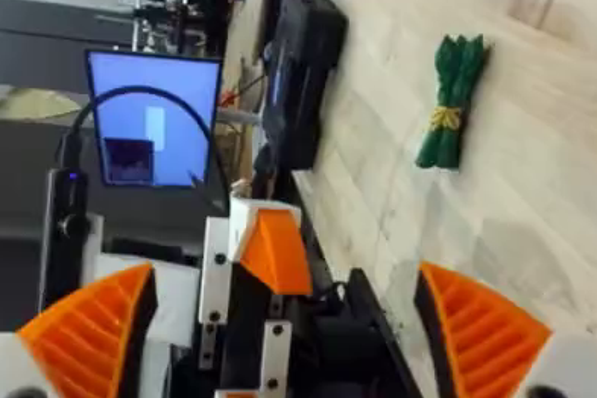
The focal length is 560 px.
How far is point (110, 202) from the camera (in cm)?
364.2
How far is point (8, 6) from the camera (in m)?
5.405
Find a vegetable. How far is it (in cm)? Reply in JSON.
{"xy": [454, 76], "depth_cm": 41.3}
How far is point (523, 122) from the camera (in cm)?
36.2
